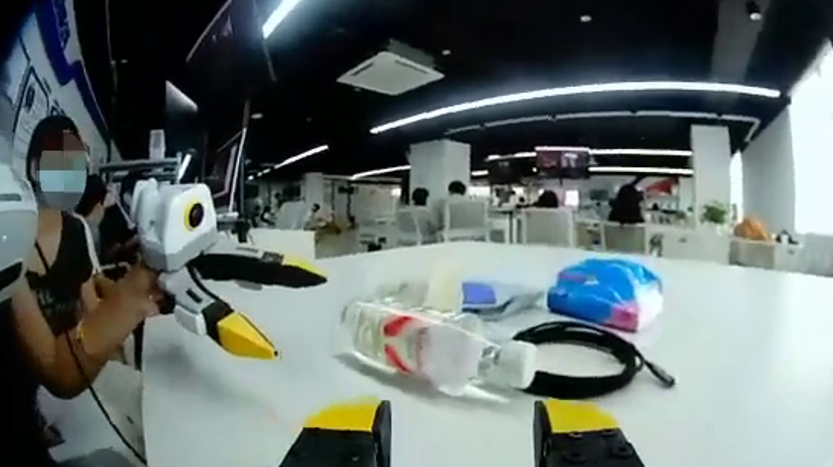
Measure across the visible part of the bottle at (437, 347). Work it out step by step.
True span ≈ 5.6 cm
Edge pixels: (431, 383), (444, 312)
Span in pixels = √((444 − 431)² + (383 − 312)²) = 72 px
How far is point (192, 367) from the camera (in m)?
0.219
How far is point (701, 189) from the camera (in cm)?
374.9
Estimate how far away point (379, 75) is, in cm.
324.5
